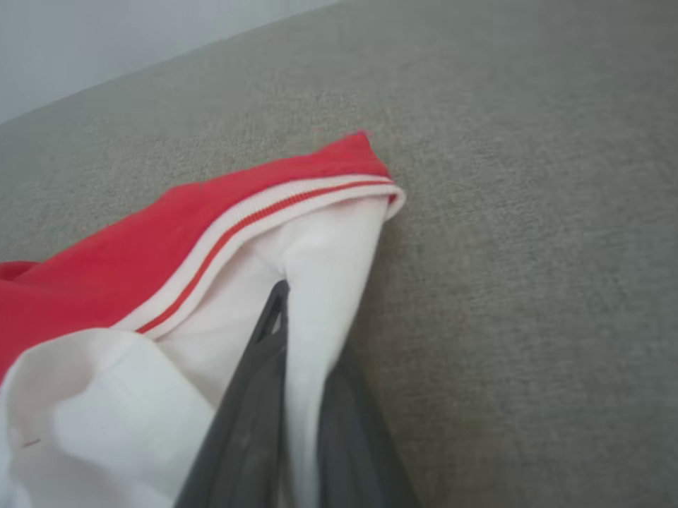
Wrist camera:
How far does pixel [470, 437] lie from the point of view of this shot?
Close to 9.8 cm.
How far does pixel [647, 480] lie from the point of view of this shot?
Close to 8.7 cm.
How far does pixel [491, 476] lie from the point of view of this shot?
Close to 9.2 cm.
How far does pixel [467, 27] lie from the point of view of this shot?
Close to 19.9 cm.
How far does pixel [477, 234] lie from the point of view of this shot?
Close to 12.7 cm.
